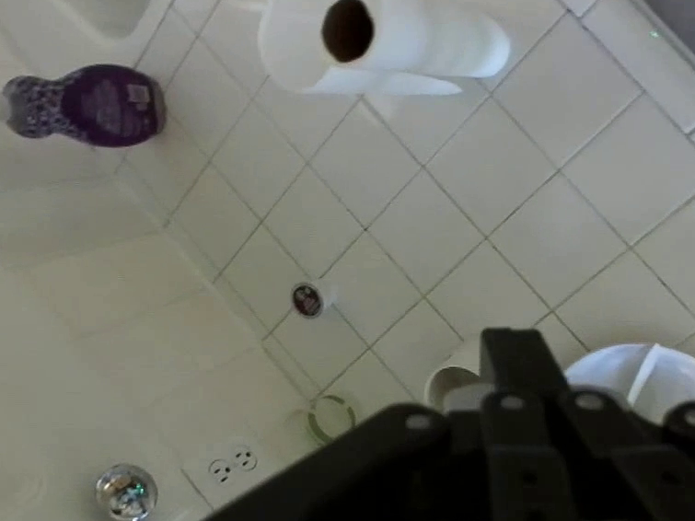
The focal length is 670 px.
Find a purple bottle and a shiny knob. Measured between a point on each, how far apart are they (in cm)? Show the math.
Purple bottle: pixel (98, 106), depth ≈ 83.5 cm
Shiny knob: pixel (126, 488), depth ≈ 34.7 cm
Gap in the image plane ≈ 40.3 cm
Depth gap = 83.5 - 34.7 = 48.8 cm
Straight-line distance = √(gap in the image plane² + depth gap²) = √(40.3² + 48.8²) = 63.3 cm
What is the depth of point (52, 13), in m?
0.982
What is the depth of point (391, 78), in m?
0.565
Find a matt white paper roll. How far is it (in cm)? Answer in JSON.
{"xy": [347, 23], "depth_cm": 49.5}
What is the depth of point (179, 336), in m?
0.885
